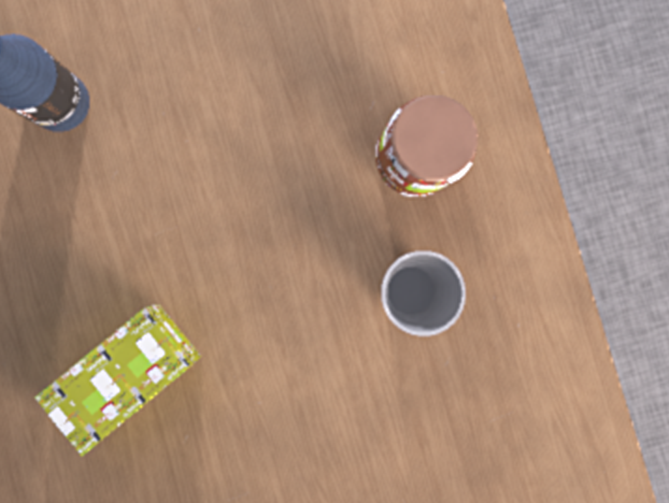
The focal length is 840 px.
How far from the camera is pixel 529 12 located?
1.662 m

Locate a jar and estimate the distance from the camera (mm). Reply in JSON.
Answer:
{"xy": [427, 144], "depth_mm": 709}

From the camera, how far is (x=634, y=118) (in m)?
1.666

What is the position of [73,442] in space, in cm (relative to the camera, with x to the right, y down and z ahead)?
(-22.9, 16.7, 74.8)

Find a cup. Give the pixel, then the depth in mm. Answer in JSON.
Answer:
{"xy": [423, 292], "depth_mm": 835}

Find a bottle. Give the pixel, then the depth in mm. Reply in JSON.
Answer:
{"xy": [21, 75], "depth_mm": 664}

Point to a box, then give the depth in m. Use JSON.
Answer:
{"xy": [118, 378], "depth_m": 0.751}

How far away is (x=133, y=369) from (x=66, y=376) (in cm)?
5.9

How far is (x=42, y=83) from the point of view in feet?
2.255

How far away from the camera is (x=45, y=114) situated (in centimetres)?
74.7

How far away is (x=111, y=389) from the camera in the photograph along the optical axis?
75.0cm

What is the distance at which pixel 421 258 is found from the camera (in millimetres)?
777

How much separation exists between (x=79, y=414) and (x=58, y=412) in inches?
0.71

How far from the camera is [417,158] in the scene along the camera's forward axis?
27.90 inches

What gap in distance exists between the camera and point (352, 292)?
32.92 inches

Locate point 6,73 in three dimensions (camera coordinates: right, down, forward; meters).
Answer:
(-0.257, -0.139, 0.651)
